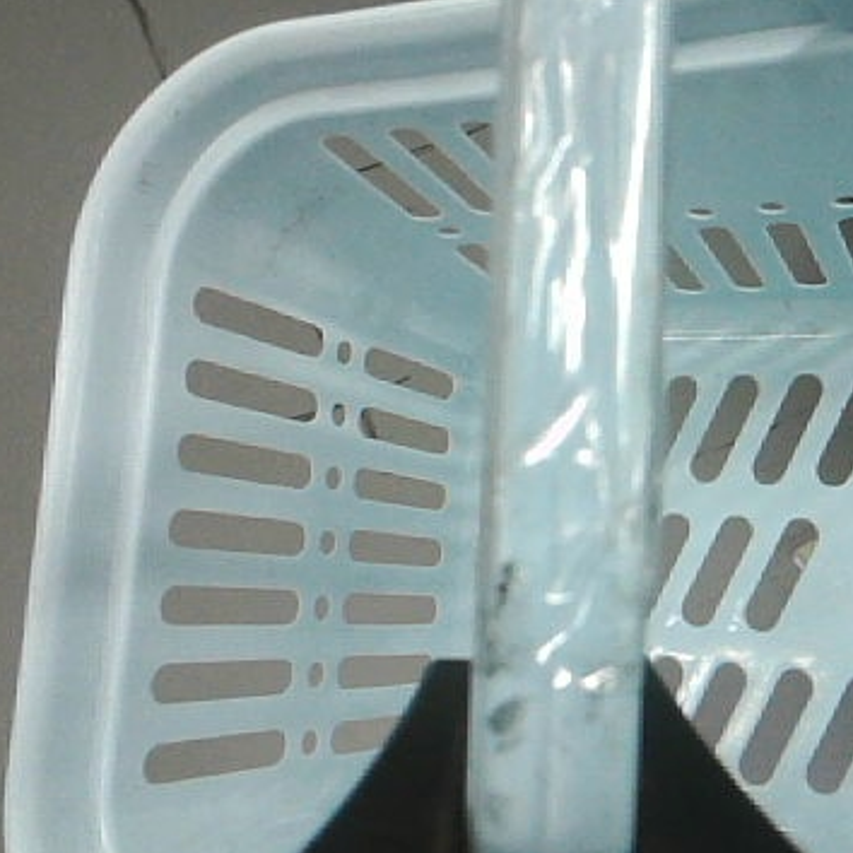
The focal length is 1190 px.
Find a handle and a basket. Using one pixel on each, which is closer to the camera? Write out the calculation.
Handle: at (572, 348), depth ≈ 9.2 cm
Basket: at (251, 516), depth ≈ 29.6 cm
Depths: 9.2 < 29.6
Answer: handle
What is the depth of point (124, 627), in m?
0.252
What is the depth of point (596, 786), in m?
0.087
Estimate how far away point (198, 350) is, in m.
0.268
